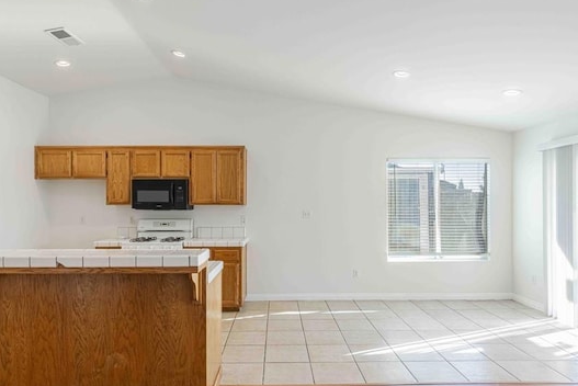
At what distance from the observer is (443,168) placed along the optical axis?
612 centimetres

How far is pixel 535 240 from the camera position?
5.49 metres

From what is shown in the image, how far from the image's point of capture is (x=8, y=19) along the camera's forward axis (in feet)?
11.8

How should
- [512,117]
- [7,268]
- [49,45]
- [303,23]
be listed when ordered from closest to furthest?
[7,268] < [303,23] < [49,45] < [512,117]

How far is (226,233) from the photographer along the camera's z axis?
5.90 m

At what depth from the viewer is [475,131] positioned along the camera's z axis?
6055 millimetres

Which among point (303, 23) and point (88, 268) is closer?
point (88, 268)

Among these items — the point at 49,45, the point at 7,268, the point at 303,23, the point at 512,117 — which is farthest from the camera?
the point at 512,117

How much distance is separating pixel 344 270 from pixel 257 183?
1.70 m

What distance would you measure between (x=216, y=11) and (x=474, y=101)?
3.00 metres

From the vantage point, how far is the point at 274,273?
5.93m

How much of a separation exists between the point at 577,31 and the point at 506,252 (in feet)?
12.5

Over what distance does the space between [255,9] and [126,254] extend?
2.00m

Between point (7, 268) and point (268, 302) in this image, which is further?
point (268, 302)

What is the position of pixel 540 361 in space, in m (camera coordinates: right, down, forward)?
(2.12, 1.42, 3.68)

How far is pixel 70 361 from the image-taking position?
262 centimetres

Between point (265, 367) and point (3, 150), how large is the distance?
396 cm

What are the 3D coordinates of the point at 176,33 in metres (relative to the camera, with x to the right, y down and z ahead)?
(-1.07, -1.51, 4.11)

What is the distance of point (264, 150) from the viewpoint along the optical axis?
5959mm

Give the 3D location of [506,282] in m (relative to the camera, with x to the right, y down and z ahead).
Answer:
(3.00, 1.24, 6.04)

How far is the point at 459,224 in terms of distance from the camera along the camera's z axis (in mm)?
6112

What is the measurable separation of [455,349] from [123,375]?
2.87 meters
